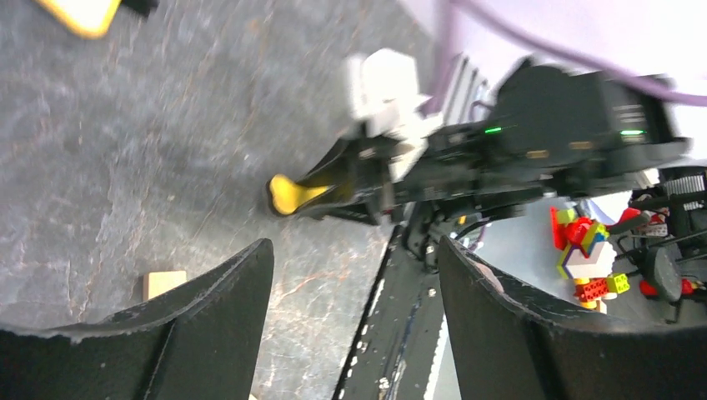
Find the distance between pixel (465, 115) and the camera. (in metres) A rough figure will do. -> 0.61 metres
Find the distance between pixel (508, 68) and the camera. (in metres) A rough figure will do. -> 0.65 metres
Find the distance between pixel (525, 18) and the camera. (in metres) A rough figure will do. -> 0.57 metres
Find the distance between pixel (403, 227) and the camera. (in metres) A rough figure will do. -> 0.46 metres
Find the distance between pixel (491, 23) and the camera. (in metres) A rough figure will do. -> 0.59 metres
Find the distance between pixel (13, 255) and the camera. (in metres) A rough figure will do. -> 0.23 metres
